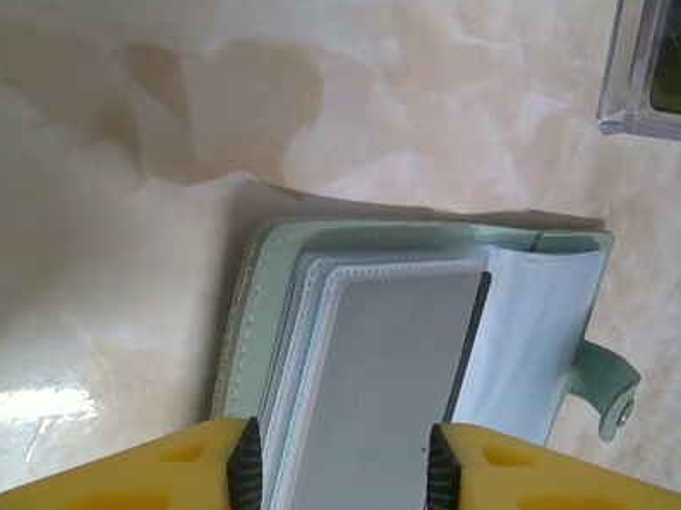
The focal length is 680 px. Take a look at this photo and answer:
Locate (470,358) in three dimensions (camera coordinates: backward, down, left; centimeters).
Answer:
(-17.5, 2.6, -3.3)

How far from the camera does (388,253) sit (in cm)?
14.2

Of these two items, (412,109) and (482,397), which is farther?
(482,397)

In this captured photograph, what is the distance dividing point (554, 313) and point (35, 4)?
0.523 feet

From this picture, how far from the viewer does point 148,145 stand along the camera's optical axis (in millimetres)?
104

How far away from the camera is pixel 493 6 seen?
0.492ft

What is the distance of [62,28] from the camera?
3.49 inches

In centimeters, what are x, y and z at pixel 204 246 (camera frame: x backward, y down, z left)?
(-11.8, -0.2, 2.4)

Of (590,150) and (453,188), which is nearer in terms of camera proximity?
(453,188)

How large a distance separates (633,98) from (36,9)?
187 mm

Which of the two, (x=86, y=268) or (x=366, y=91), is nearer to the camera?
(x=86, y=268)

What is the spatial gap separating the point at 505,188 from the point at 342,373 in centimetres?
7.5

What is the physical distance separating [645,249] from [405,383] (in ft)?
0.53

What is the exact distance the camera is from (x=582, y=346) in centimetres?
23.8

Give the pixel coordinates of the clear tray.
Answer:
(637, 45)

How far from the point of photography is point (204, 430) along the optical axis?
0.09 metres

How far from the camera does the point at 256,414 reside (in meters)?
0.13

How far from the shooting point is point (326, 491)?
0.15 metres
